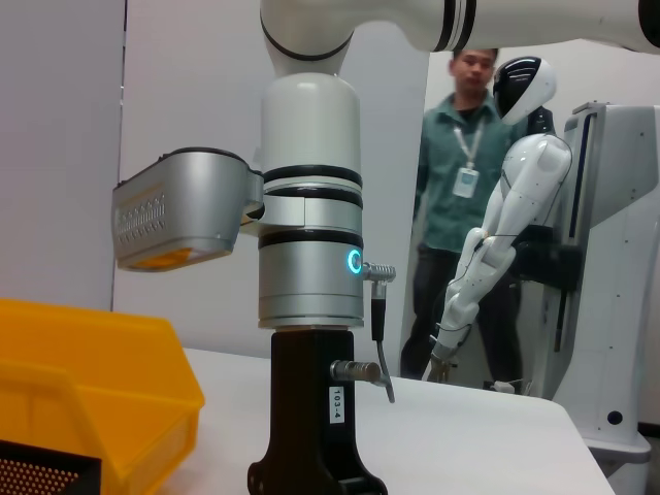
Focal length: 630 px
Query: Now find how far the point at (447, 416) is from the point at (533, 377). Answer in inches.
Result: 65.5
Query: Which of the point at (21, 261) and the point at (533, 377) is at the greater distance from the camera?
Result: point at (533, 377)
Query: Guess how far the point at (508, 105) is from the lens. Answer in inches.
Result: 79.9
